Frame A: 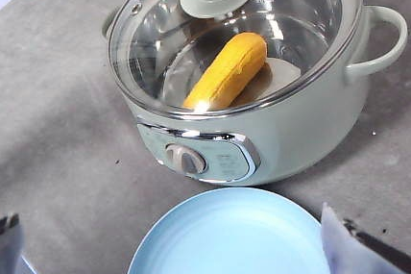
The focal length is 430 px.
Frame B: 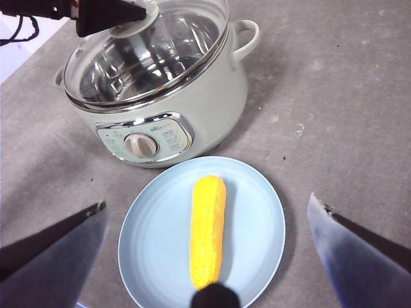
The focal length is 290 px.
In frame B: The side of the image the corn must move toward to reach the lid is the left.
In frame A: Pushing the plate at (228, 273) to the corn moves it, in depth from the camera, farther
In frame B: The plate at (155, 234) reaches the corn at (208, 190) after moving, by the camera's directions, 0.068 metres right, 0.058 metres up and 0.025 metres back.
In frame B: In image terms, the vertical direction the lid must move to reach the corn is down.
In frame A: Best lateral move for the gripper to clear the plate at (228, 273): left.
